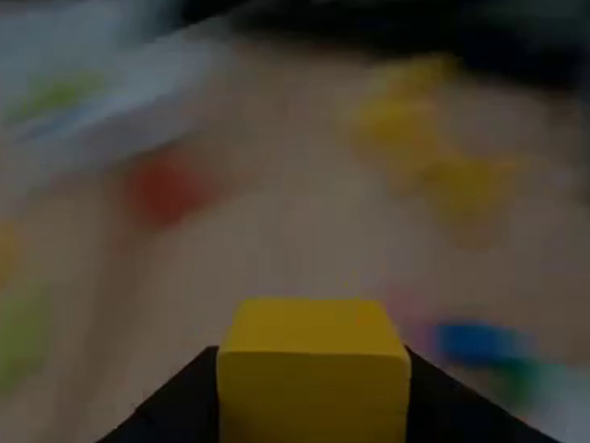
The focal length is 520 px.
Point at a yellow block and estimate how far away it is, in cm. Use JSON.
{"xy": [313, 366], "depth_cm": 7.7}
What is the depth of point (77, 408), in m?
0.341
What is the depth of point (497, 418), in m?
0.073
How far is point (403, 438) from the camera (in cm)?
8.5
